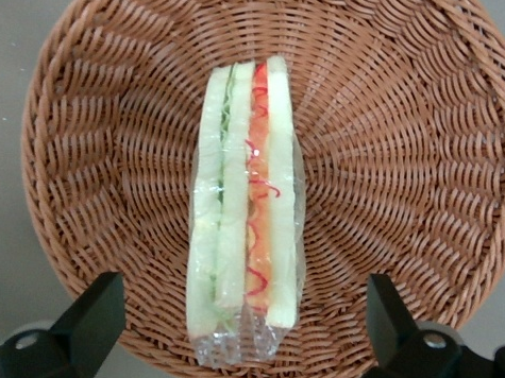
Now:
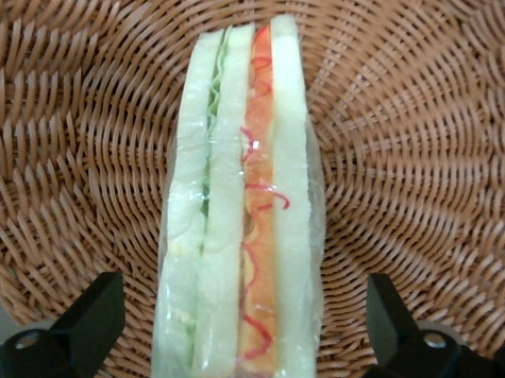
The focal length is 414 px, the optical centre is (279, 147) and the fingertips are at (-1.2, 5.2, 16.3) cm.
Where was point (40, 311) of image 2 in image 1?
[86, 282]
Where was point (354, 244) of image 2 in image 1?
[332, 231]
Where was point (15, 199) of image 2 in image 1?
[69, 194]
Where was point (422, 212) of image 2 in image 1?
[385, 206]
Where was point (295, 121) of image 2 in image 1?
[284, 135]
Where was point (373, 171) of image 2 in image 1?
[346, 173]
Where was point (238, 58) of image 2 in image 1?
[243, 88]
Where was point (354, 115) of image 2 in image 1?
[330, 130]
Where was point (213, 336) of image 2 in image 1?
[228, 281]
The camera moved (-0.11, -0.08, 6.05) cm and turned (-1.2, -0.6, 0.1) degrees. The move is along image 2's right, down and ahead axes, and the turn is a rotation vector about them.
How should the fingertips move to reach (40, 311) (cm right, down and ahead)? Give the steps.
Match in image 1: (86, 282)
Lens distortion: small
Corrected for the turn = (86, 282) rotated by (1.2, 0.6, -0.1) degrees = (93, 272)
Shift in x = 93 - 40 = 53 px
Pixels from centre = 93 - 279 = -186 px
Depth = (focal length × move right - pixels from centre × move ahead) / shift = (414 × (-0.11) - (-186) × 6.05) / 53 = (-45.54 - (-1125.3)) / 53 = 1079.76 / 53 = 20.4 cm
Right of the camera ≈ -11.9 cm
Down from the camera ≈ 8.2 cm
Offset = (right, down, depth) - fingertips = (-11.9, 8.2, 20.4) - (-1.2, 5.2, 16.3) = (-10.7, 3.0, 4.1) cm
Is that point where the fingertips would close? no
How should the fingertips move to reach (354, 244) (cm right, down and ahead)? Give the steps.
Match in image 1: (332, 231)
Lens distortion: small
Corrected for the turn = (332, 231) rotated by (1.2, 0.6, -0.1) degrees = (336, 222)
Shift in y = 222 - 244 = -22 px
Pixels from centre = 222 - 147 = 75 px
Depth = (focal length × move down - pixels from centre × move ahead) / shift = (414 × (-0.08) - 75 × 6.05) / (-22) = (-33.12 - 453.75) / (-22) = -486.87 / (-22) = 22.1 cm
Right of the camera = (x - centre x) × depth / focal length = (354 - 279) × 22.1 / 414 = 4.0 cm
Down from the camera = (y - centre y) × depth / focal length = (244 - 147) × 22.1 / 414 = 5.2 cm
Offset = (right, down, depth) - fingertips = (4.0, 5.2, 22.1) - (-1.2, 5.2, 16.3) = (5.2, 0.0, 5.8) cm
Is that point where the fingertips would close? no
